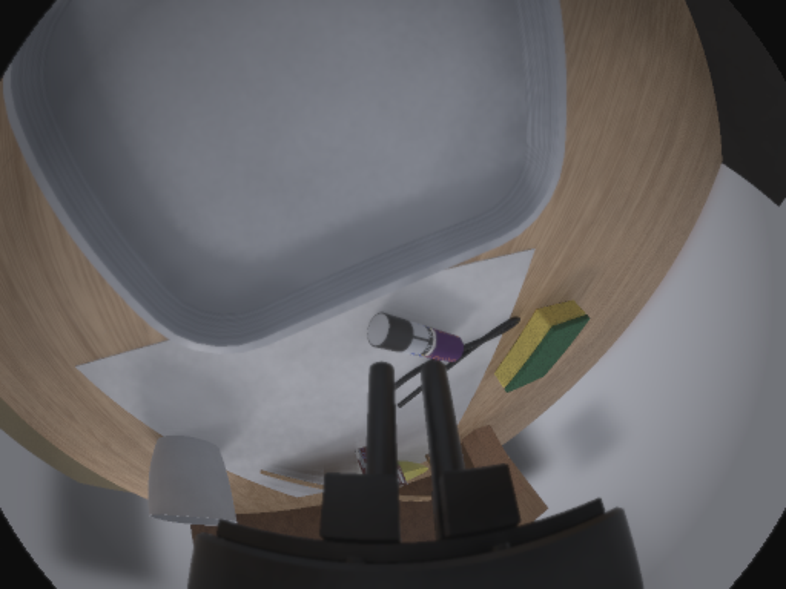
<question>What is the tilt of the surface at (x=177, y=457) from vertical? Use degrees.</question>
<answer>10°</answer>
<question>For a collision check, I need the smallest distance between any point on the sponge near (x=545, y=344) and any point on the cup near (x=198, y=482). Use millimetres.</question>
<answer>274 mm</answer>
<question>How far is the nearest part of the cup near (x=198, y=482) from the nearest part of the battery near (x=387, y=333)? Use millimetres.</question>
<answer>179 mm</answer>
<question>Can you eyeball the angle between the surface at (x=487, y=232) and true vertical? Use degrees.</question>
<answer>1°</answer>
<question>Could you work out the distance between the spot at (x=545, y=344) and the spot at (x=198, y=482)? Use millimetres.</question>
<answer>298 mm</answer>
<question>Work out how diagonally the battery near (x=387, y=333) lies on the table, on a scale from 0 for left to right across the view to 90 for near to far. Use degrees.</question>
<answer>39°</answer>
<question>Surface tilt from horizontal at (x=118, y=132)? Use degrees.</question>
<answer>0°</answer>
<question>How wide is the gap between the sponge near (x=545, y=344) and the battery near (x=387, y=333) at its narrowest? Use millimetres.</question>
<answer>81 mm</answer>
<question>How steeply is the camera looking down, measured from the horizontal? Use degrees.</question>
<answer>43°</answer>
